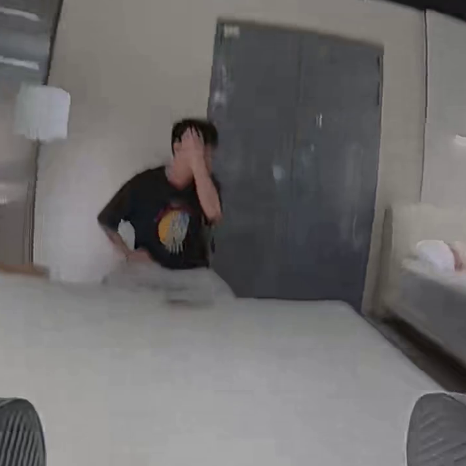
I'm about to grab the T-shirt @ (166, 217). How wide is it, in metres? Round it. Leave out the unit.
=> 0.5
Let me know the depth of the T-shirt @ (166, 217). [metres] Round it. Leave out the unit.
=> 1.7
